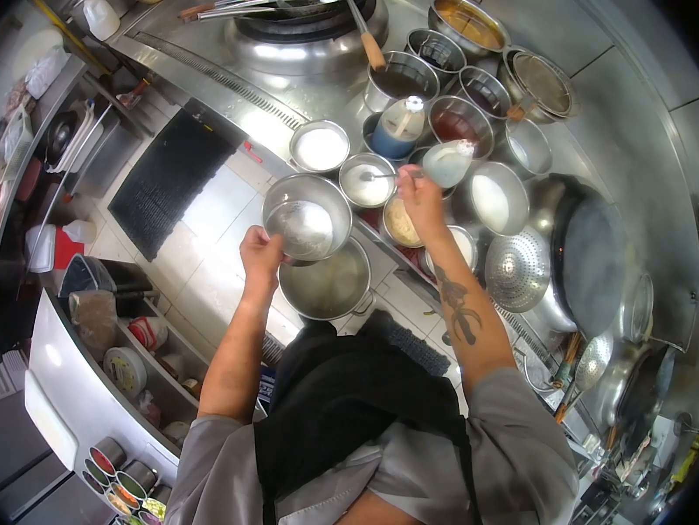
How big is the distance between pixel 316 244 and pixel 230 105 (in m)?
0.446

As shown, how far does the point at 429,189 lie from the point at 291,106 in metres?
0.496

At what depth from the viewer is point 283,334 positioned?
1367 mm

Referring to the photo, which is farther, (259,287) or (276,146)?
(276,146)

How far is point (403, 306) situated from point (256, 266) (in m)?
1.110

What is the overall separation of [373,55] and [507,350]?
57.7 cm

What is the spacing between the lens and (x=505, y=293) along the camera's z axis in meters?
0.688

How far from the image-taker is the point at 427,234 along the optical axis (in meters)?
0.432

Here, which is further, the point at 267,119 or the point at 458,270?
the point at 267,119

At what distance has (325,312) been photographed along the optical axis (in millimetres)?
942

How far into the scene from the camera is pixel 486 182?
59.2cm

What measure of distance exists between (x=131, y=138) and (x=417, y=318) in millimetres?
2030

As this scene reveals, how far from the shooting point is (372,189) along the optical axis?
579 millimetres

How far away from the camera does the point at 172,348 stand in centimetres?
103.0

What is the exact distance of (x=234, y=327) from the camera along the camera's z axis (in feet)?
1.290

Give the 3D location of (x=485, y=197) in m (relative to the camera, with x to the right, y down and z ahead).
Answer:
(0.343, -0.162, 0.602)

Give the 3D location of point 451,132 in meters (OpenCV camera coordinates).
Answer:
(0.270, -0.341, 0.609)

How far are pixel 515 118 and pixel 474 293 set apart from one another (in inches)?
16.19

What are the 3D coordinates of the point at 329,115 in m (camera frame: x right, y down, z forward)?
(-0.051, -0.415, 0.673)

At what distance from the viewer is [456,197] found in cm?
63.6
